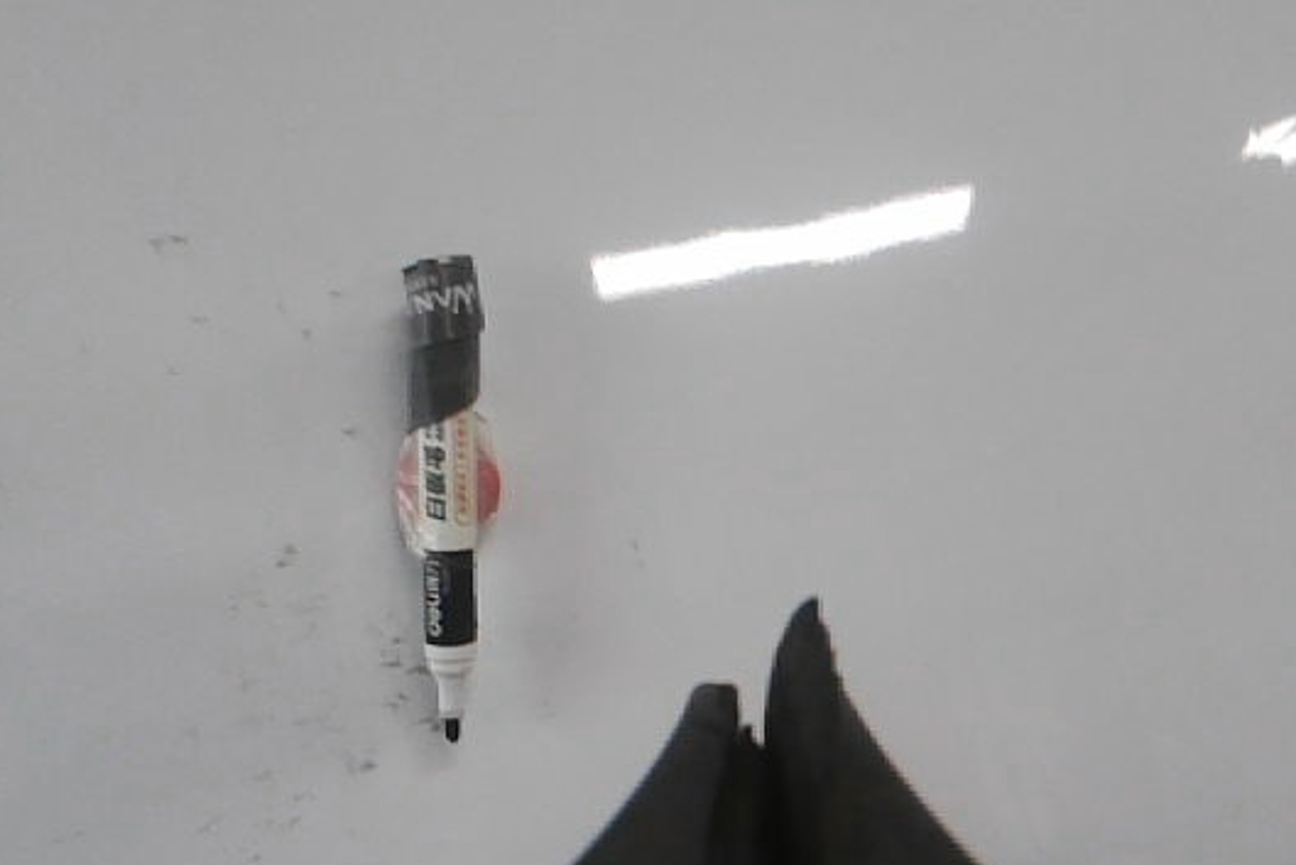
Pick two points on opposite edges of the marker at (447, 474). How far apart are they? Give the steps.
Actual size ≈ 14.1 cm
Edge pixels: (443, 258), (452, 741)
Size in pixels = √((452 − 443)² + (741 − 258)²) = 483 px
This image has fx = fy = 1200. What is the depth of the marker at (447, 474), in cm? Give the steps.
Depth = focal length × actual size ÷ size in pixels = 1200 × 14.1 ÷ 483 = 35.0 cm
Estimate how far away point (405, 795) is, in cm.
37.9
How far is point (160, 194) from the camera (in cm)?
34.3
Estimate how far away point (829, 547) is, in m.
0.394
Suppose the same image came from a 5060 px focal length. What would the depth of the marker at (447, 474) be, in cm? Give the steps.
Depth = focal length × actual size ÷ size in pixels = 5060 × 14.1 ÷ 483 = 147.7 cm
